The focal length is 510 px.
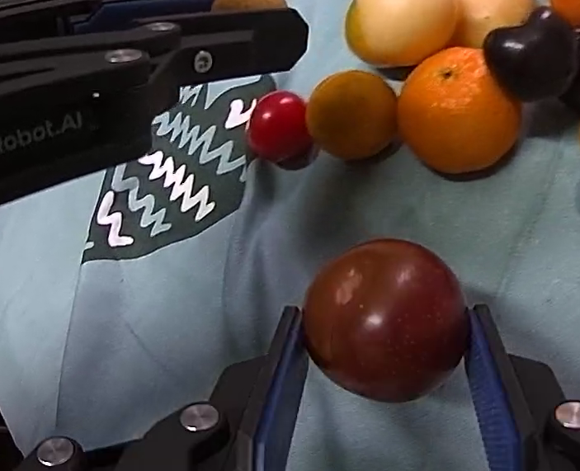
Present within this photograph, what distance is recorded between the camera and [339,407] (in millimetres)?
172

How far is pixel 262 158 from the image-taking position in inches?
9.29

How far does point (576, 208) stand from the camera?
0.491ft

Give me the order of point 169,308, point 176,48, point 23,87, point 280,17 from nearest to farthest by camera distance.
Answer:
point 23,87 < point 176,48 < point 280,17 < point 169,308

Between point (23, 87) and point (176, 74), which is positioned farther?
point (176, 74)

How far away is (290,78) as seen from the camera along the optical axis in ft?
0.841

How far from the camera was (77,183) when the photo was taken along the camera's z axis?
0.349 m

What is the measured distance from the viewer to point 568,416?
71 millimetres

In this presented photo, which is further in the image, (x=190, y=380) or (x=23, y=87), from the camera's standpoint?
(x=190, y=380)

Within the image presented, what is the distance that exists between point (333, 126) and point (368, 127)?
14 millimetres

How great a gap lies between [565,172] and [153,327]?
7.77 inches

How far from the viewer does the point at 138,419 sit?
0.744 ft

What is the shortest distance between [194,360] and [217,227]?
6.5 centimetres

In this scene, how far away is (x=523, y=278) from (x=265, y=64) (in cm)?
10.5

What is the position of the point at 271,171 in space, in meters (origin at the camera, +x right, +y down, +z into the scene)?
(-0.009, -0.029, 0.236)

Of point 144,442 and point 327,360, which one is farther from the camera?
point 327,360

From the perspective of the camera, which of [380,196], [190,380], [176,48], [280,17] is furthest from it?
[190,380]

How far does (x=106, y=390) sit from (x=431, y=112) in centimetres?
20.9

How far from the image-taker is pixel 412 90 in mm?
167

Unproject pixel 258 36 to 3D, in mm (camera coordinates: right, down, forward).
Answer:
(-10, -52, 126)

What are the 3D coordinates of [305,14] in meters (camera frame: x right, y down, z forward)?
(0.006, -0.126, 0.273)

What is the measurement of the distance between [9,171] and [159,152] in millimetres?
243

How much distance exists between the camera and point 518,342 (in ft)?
0.478
